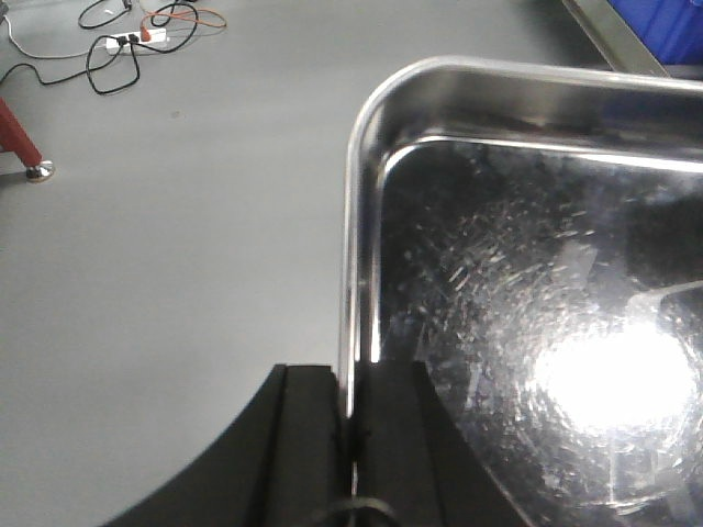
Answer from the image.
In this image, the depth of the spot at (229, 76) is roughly 194.3 centimeters.
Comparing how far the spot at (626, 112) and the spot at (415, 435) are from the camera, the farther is the spot at (626, 112).
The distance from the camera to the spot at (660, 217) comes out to 17.4 centimeters.
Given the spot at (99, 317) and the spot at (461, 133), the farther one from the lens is the spot at (99, 317).
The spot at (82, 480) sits 113.3 centimeters from the camera.
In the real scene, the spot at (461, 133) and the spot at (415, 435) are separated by 11.6 centimeters, point to point.
